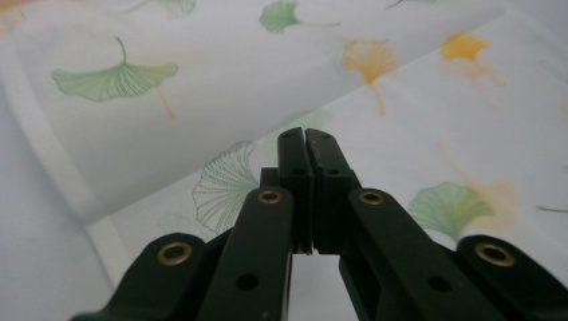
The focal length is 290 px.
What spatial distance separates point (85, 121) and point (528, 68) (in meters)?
0.341

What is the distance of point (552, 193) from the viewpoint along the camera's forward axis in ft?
0.610

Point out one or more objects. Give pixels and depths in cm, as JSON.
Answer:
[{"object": "printed cloth", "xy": [201, 80], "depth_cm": 18.5}]

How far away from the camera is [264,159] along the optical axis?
0.164 metres

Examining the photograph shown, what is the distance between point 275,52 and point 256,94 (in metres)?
0.045

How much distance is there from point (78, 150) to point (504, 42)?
349 millimetres

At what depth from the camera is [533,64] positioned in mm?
257

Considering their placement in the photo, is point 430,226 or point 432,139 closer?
point 430,226

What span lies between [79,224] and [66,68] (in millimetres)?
100

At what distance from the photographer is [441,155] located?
18.8 centimetres

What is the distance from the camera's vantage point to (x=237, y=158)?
0.530 feet

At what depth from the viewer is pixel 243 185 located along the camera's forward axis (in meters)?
0.154

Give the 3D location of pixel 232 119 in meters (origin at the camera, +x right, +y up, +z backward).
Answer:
(-0.031, 0.025, -0.174)

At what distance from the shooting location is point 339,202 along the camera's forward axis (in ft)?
0.274

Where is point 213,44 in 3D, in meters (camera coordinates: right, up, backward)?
(-0.050, 0.082, -0.204)

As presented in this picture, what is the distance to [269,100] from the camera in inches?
7.36

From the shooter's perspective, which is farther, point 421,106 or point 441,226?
point 421,106

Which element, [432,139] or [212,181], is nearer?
[212,181]
